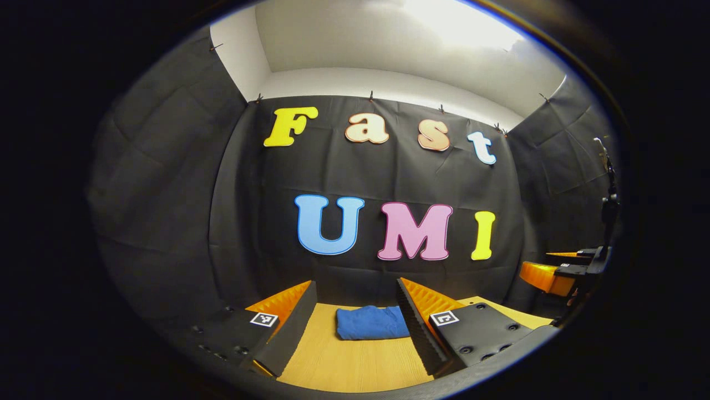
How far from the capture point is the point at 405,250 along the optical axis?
839 mm

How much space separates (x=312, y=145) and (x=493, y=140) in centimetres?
127.5

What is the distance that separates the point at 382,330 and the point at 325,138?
3.872 feet

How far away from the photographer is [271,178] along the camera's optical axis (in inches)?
39.89

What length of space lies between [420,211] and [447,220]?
0.166 metres

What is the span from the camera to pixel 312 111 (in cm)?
107.5

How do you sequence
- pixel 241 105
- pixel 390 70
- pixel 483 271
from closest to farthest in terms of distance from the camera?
pixel 483 271 → pixel 241 105 → pixel 390 70

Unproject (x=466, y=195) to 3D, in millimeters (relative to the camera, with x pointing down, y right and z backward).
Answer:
(-49, 639, -862)

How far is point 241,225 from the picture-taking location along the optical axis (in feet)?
2.989

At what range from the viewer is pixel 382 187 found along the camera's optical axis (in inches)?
36.34

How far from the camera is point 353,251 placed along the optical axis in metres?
0.874

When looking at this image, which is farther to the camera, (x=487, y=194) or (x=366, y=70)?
(x=366, y=70)

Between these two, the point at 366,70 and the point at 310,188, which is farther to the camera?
the point at 366,70

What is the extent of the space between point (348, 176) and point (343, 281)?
640 millimetres

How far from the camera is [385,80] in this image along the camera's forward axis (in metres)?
1.221

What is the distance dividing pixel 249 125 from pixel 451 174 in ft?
4.702

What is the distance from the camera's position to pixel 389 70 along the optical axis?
129.0 centimetres

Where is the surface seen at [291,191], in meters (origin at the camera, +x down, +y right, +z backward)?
(-0.075, -0.363, -0.979)

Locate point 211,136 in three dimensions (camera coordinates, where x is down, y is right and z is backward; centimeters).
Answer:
(-47.3, -89.4, -76.7)

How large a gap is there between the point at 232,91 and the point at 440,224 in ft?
5.579

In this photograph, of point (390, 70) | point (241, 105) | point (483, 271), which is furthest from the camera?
point (390, 70)

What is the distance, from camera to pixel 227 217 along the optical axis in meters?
0.859

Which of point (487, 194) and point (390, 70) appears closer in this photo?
point (487, 194)
